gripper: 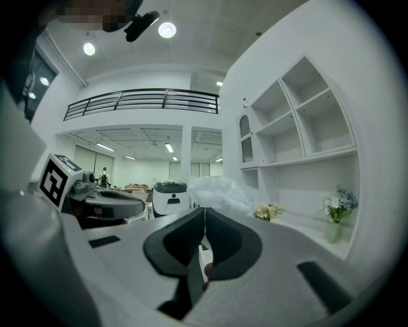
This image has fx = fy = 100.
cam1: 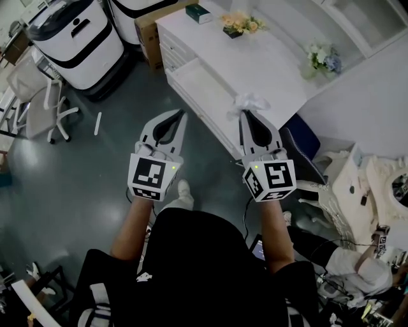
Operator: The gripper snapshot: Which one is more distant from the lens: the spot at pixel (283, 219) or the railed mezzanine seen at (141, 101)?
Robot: the railed mezzanine seen at (141, 101)
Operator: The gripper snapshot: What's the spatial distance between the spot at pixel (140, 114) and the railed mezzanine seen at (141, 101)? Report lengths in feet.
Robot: 2.2 ft
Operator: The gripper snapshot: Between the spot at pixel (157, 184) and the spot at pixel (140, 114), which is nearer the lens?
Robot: the spot at pixel (157, 184)
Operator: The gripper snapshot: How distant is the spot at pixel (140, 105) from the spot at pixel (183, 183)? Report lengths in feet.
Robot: 8.6 ft
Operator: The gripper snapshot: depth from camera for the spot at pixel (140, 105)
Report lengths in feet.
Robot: 7.5 ft
